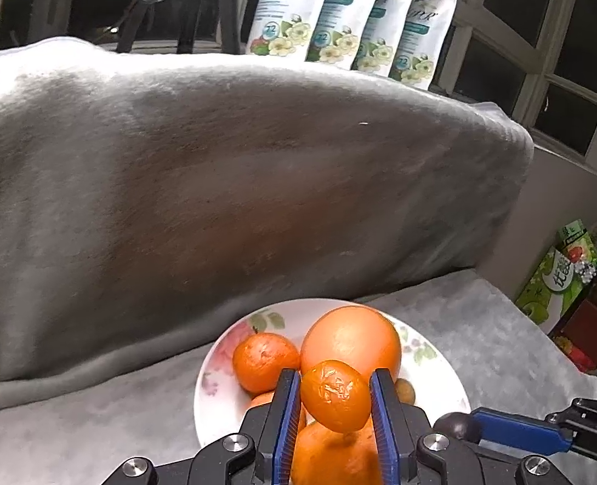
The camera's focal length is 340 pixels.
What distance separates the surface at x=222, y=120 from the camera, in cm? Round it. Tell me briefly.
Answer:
About 16 centimeters from the camera.
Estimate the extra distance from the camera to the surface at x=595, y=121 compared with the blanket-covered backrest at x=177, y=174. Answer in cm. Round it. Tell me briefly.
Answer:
96 centimeters more distance.
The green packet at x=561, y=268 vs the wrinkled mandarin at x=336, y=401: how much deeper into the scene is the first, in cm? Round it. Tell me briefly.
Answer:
Looks like 44 centimeters.
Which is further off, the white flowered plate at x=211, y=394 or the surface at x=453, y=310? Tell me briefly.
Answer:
Probably the surface at x=453, y=310.
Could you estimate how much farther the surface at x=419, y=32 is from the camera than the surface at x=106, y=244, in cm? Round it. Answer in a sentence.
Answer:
That's about 22 centimeters.
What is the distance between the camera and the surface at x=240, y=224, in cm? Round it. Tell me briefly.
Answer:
Estimated at 20 centimeters.
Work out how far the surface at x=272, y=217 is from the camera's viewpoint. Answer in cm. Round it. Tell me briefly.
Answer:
21 centimeters.
